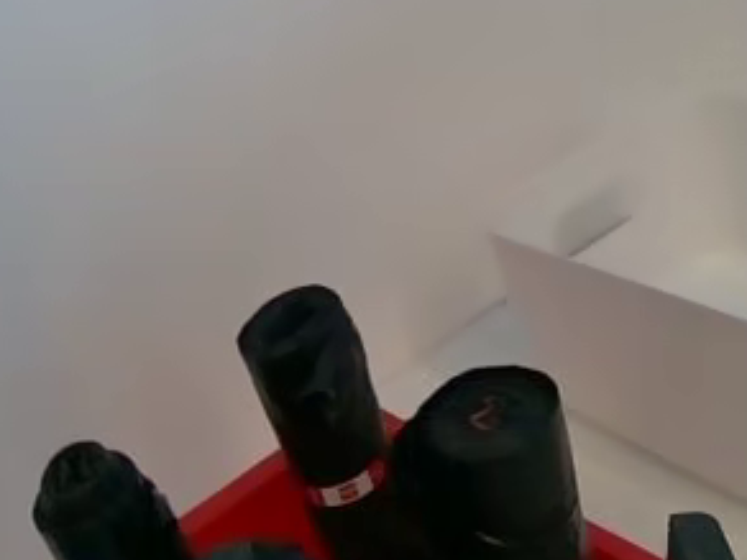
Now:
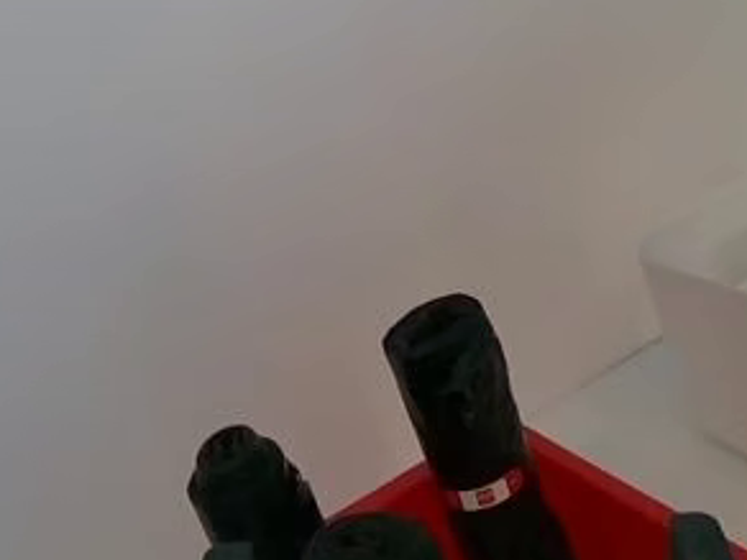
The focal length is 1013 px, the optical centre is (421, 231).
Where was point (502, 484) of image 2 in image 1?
[365, 477]
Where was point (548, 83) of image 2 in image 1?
[391, 49]
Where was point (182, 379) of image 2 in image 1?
[11, 377]
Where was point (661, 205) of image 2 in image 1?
[502, 170]
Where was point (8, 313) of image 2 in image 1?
out of view
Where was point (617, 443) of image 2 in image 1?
hidden
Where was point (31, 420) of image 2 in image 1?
out of view
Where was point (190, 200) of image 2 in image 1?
[12, 184]
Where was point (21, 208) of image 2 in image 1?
out of view
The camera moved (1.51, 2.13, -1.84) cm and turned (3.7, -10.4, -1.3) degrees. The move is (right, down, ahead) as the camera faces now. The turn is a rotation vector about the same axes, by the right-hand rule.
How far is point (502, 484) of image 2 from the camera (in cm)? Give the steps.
Match in image 1: (365, 477)
Lens distortion: small
Corrected for the turn = (365, 477) rotated by (-3.7, 10.4, 1.3) degrees = (544, 550)
Shift in y = 550 - 484 = 66 px
Pixels from centre = 550 - 231 = 319 px
Depth = (focal length * move down - pixels from centre * move ahead) / shift = (1013 * 2.13 - 319 * (-1.84)) / 66 = (2157.69 - (-586.96)) / 66 = 2744.65 / 66 = 41.6 cm
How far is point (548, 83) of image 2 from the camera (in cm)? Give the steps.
Match in image 1: (391, 49)
Lens distortion: small
Corrected for the turn = (391, 49) rotated by (-3.7, 10.4, 1.3) degrees = (579, 116)
Shift in y = 116 - 83 = 33 px
Pixels from centre = 116 - 231 = -115 px
Depth = (focal length * move down - pixels from centre * move ahead) / shift = (1013 * 2.13 - (-115) * (-1.84)) / 33 = (2157.69 - 211.6) / 33 = 1946.09 / 33 = 59.0 cm
